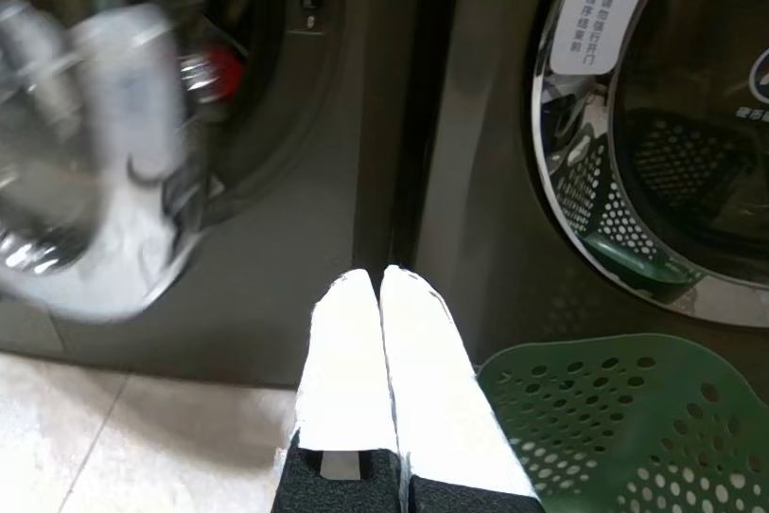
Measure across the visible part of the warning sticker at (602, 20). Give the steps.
Actual span ≈ 5.2 cm
Edge pixels: (562, 7), (626, 29)
Span in pixels = √((626 - 562)² + (29 - 7)²) = 68 px
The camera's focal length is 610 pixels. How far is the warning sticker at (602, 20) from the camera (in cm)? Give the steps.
Depth = focal length × actual span / span in pixels = 610 × 5.2 / 68 = 46.6 cm
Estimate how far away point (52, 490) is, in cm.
83.4
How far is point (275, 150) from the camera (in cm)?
67.1
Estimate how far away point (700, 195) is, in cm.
56.5
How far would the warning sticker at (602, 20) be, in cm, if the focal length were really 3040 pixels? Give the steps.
Depth = focal length × actual span / span in pixels = 3040 × 5.2 / 68 = 232.5 cm
